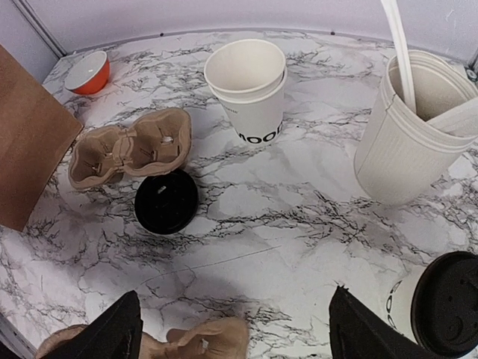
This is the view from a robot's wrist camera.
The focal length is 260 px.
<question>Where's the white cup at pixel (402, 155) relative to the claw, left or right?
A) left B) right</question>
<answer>B)</answer>
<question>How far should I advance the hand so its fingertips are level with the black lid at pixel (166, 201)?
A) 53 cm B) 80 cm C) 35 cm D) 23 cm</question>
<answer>D)</answer>
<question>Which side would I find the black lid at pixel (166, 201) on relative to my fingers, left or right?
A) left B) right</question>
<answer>A)</answer>
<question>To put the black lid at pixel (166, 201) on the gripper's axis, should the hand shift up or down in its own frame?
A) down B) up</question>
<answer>A)</answer>
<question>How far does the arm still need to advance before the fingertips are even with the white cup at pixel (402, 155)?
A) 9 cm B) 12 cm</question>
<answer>B)</answer>
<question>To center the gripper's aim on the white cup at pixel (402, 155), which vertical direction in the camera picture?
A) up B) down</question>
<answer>A)</answer>
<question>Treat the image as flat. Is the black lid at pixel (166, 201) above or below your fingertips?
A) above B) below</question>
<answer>A)</answer>
